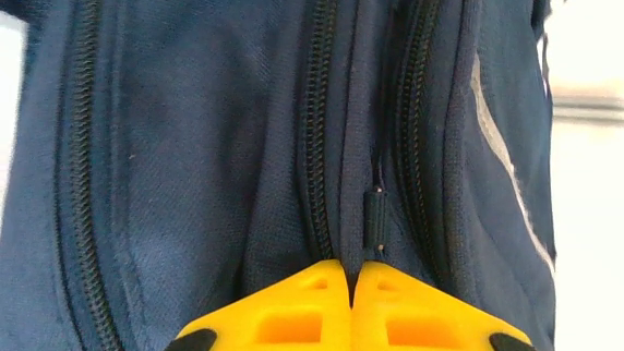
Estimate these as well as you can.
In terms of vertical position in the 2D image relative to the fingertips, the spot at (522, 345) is further down.
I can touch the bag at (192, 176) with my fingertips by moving 36 mm to the left, 21 mm up and 12 mm forward.
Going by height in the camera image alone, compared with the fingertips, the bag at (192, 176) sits higher.
